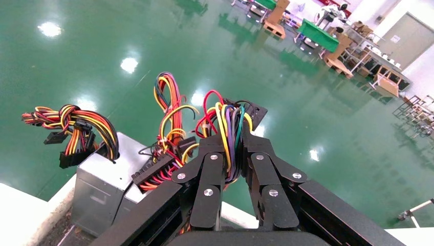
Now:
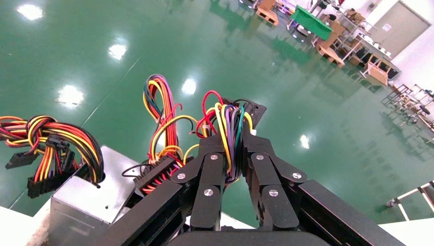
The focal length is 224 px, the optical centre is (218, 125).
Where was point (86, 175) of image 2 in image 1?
[104, 153]
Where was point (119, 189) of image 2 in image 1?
[130, 166]
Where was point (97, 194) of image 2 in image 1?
[113, 168]
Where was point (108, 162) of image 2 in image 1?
[122, 144]
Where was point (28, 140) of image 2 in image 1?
[61, 123]
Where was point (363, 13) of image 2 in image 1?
[371, 25]
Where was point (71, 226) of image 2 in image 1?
[91, 195]
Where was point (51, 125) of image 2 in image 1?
[78, 112]
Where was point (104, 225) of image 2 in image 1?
[118, 192]
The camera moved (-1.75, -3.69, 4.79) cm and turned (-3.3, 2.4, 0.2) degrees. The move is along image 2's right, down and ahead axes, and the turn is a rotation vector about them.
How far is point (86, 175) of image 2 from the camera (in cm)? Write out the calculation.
Same point in image 1: (104, 153)
Lens distortion: small
Without the rotation = (104, 153) rotated by (3.3, -2.4, -0.2) degrees = (93, 141)
Parallax in y = 141 - 175 = -34 px
Pixels from centre = 141 - 125 = 16 px
Depth = (focal length × move down - pixels from centre × move ahead) / parallax = (224 × (-3.69) - 16 × 4.79) / (-34) = (-826.56 - 76.64) / (-34) = -903.2 / (-34) = 26.6 cm
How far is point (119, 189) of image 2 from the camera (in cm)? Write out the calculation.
Same point in image 1: (130, 166)
Lens distortion: small
Without the rotation = (130, 166) rotated by (3.3, -2.4, -0.2) degrees = (120, 154)
Parallax in y = 154 - 189 = -35 px
Pixels from centre = 154 - 125 = 29 px
Depth = (focal length × move down - pixels from centre × move ahead) / parallax = (224 × (-3.69) - 29 × 4.79) / (-35) = (-826.56 - 138.91) / (-35) = -965.47 / (-35) = 27.6 cm
